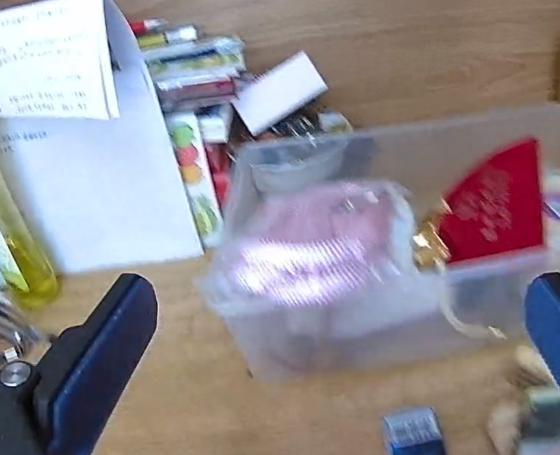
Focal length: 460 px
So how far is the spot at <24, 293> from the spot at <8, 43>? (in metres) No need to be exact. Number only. 0.19
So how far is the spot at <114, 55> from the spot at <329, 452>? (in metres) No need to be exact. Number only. 0.26
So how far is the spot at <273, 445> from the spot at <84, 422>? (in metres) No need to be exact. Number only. 0.17
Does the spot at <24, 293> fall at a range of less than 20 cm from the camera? No
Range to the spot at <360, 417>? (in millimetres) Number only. 228
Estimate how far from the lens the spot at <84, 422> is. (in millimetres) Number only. 77
